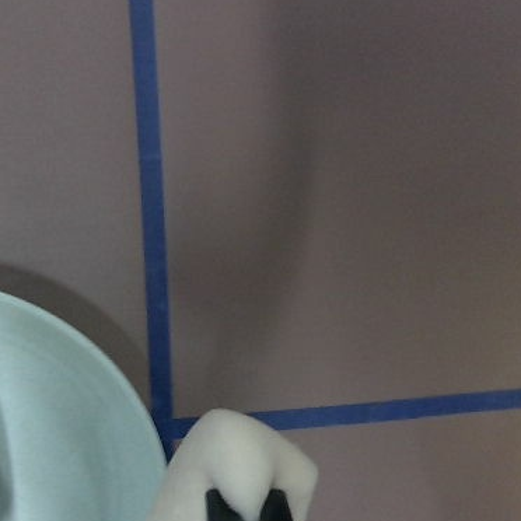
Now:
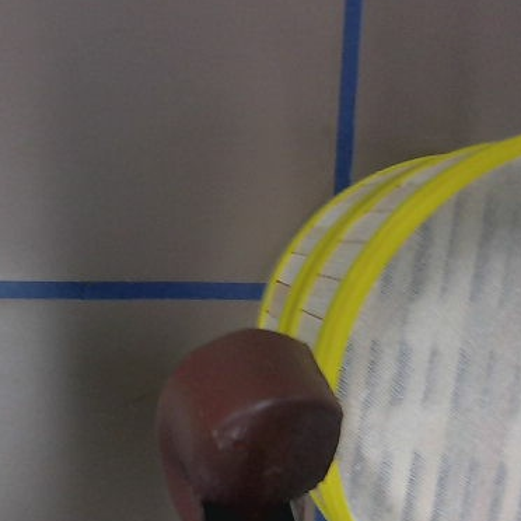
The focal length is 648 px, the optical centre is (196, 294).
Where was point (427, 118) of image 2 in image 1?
out of view
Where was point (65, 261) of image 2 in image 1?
[343, 382]
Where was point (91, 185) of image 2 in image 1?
[372, 293]
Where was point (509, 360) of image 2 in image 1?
out of view
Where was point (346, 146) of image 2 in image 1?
out of view
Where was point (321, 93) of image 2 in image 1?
out of view
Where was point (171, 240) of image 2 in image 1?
[461, 347]
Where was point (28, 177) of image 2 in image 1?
[301, 291]
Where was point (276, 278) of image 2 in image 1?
out of view
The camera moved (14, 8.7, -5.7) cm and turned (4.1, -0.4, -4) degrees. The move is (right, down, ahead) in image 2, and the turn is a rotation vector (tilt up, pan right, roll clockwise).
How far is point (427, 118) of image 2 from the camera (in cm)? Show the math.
In image 1: out of view, so can't triangulate
Depth by eye ~ 37.1 cm
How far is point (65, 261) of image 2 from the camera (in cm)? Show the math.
In image 1: (343, 382)
Lens distortion: small
With the camera's turn undone = (343, 382) rotated by (-4.1, 0.4, 4) degrees = (341, 440)
Disparity in x = 341 - 65 = 276 px
Pixels from centre = 341 - 196 = 145 px
Depth = (focal length * move right - pixels from centre * move ahead) / disparity = (648 * 14 - 145 * (-5.7)) / 276 = (9072 - (-826.5)) / 276 = 9898.5 / 276 = 35.9 cm
